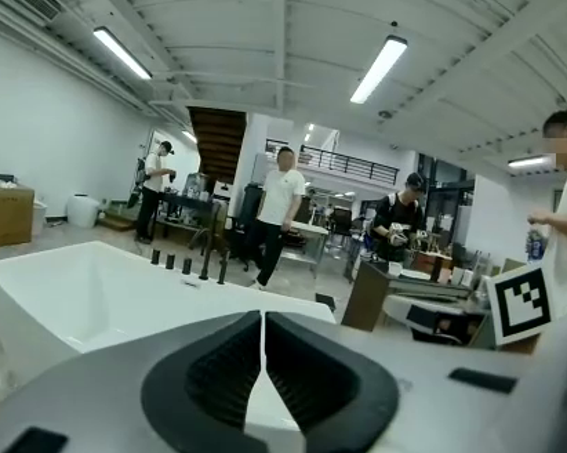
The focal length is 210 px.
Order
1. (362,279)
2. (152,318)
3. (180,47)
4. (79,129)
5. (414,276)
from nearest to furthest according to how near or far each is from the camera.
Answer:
(152,318), (414,276), (362,279), (180,47), (79,129)

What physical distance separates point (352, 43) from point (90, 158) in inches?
180.36

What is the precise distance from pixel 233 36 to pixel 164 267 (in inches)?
103.92

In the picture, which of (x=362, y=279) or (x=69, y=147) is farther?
(x=69, y=147)

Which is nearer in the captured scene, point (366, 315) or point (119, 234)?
point (366, 315)

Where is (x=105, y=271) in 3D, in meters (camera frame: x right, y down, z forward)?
(-1.074, 0.297, 1.007)

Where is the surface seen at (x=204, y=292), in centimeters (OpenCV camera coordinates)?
(-41.4, 35.7, 104.9)

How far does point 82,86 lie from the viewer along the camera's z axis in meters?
2.106

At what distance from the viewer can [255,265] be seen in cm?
336.7

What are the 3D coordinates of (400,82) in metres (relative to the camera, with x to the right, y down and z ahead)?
(1.580, -1.835, 2.217)

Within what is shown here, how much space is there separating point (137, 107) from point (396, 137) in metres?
5.491

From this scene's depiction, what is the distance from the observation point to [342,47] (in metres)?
1.860

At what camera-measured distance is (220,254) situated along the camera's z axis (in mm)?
3462

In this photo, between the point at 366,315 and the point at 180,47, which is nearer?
the point at 366,315

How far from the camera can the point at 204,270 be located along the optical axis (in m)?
1.068

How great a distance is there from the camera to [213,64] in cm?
248.3

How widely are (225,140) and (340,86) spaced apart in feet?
9.460

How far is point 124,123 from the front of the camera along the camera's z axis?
134.64 inches

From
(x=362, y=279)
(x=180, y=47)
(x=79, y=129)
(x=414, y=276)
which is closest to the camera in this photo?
(x=414, y=276)

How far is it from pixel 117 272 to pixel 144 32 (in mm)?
2776

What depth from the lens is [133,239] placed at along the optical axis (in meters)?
2.973

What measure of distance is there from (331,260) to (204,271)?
412.4 centimetres

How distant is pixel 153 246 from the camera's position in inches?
116.99
